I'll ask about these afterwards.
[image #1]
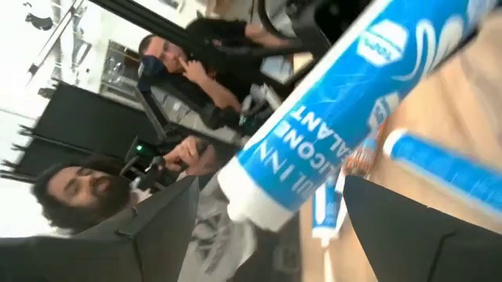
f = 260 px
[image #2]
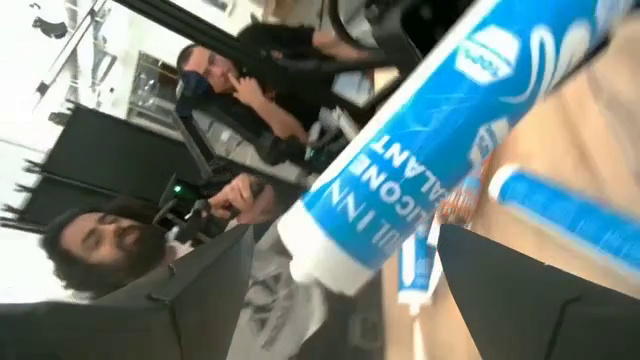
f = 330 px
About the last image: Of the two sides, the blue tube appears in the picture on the right.
